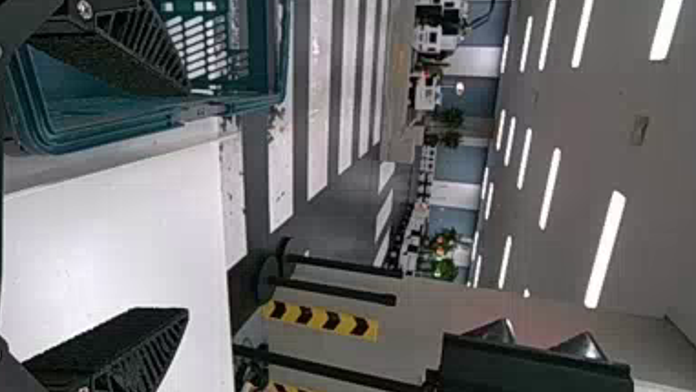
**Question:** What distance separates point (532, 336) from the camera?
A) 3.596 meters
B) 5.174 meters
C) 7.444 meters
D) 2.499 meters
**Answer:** D

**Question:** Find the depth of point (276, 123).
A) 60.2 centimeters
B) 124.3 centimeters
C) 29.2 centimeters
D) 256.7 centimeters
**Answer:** D

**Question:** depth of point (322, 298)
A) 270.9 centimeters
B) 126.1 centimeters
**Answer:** A

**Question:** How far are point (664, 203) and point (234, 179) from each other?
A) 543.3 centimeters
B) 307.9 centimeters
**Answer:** B

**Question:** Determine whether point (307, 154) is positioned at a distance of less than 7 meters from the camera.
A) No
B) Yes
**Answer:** B

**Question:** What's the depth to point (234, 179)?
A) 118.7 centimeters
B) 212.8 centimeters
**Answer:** B

